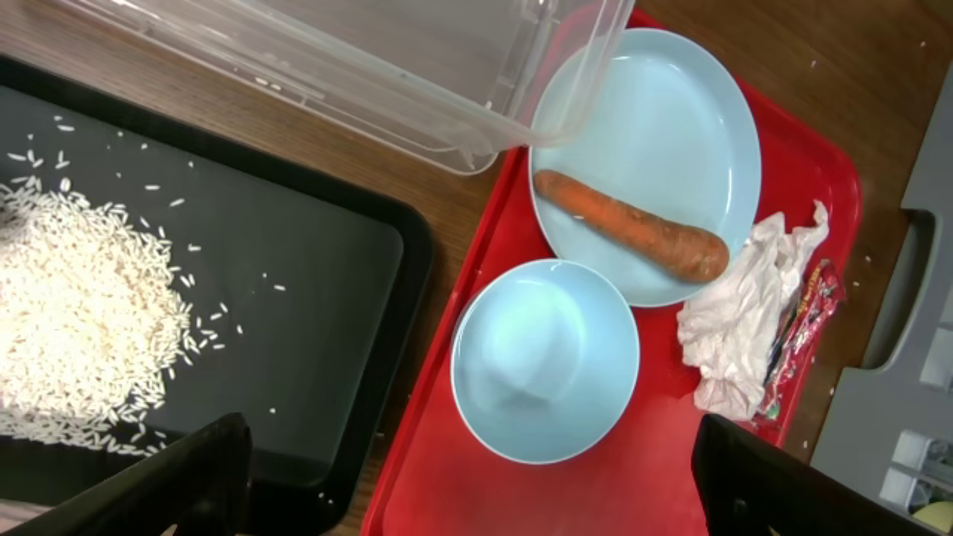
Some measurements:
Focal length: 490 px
Question: Would taping a card over the left half of the image leave the plate @ x=663, y=151 mostly uncovered?
Answer: yes

Question: Pulling the carrot toward the side edge of the photo it's farthest from: right or left?
Answer: left

